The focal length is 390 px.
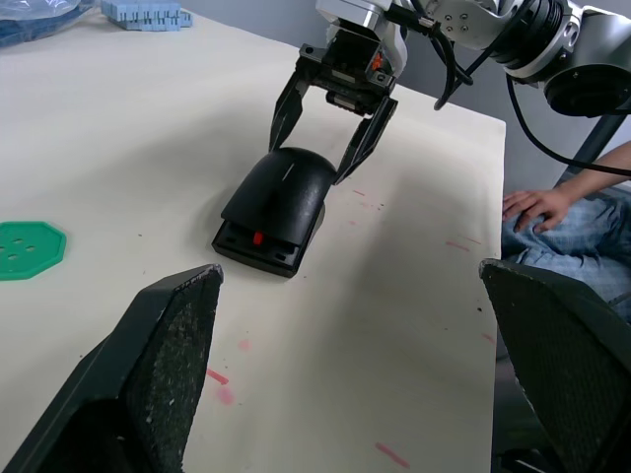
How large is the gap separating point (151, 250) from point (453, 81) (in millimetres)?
264

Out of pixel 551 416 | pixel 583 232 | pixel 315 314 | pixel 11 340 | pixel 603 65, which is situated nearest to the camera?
pixel 551 416

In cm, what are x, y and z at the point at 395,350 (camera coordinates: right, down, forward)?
(4.4, 6.6, 22.1)

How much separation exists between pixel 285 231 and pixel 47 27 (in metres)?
0.526

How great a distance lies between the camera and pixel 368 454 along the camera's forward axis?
0.170 metres

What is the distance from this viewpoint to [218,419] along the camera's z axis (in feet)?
0.553

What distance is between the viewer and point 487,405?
0.204 m

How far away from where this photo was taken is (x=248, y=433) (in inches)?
6.56

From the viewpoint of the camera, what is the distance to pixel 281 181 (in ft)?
0.907

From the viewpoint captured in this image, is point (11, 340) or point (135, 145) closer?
point (11, 340)

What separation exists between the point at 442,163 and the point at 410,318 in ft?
0.943

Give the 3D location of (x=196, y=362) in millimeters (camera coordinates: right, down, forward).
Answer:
(-27, 28, 83)

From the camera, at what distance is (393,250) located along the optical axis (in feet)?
0.990

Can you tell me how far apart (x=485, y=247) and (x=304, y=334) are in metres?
0.200

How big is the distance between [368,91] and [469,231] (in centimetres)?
15.5

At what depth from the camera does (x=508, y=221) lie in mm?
927

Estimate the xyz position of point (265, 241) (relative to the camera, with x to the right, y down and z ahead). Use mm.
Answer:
(-34, 5, 250)

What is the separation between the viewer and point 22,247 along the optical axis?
0.718ft

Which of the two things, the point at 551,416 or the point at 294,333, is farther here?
the point at 294,333

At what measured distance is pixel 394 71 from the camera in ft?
1.033

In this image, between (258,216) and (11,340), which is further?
(258,216)

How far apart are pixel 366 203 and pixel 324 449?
8.88 inches

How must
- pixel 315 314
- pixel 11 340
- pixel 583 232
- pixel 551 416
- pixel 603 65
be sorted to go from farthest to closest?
pixel 583 232 > pixel 603 65 > pixel 315 314 > pixel 11 340 > pixel 551 416
